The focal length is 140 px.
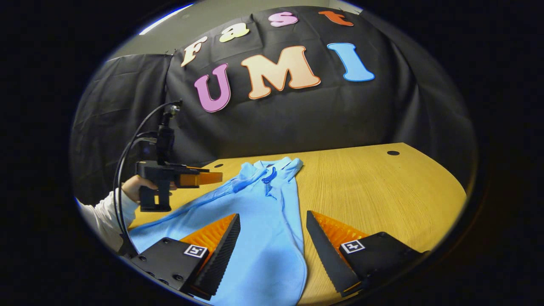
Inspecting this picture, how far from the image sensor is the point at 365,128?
0.519m

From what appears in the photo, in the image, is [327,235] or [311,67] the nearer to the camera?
[327,235]

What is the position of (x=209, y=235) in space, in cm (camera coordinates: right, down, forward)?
(-5.4, 7.7, 8.9)

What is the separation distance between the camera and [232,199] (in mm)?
327

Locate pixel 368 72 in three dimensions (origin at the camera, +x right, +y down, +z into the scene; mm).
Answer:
(473, -467, 410)

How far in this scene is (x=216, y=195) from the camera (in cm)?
34.9

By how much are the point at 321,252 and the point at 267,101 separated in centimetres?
66.4

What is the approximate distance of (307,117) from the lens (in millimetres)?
587

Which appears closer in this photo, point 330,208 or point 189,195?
point 330,208

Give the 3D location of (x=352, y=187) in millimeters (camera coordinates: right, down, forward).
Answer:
(188, 82, 269)

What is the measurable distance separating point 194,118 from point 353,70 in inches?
37.76

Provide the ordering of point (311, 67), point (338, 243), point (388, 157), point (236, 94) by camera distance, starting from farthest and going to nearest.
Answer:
point (236, 94) → point (311, 67) → point (388, 157) → point (338, 243)

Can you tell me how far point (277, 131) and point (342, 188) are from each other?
0.457 meters

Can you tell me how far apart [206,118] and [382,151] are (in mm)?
933

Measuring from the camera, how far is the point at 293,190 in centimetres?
31.3

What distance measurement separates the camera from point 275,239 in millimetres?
180

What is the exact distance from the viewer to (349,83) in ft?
1.536

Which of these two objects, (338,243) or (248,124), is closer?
(338,243)

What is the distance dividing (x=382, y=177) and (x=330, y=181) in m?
0.149

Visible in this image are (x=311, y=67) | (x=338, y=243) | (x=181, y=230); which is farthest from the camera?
(x=311, y=67)

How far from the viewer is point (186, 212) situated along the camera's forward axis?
284mm

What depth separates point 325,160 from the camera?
47.7cm

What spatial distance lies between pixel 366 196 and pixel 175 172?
37.0 centimetres
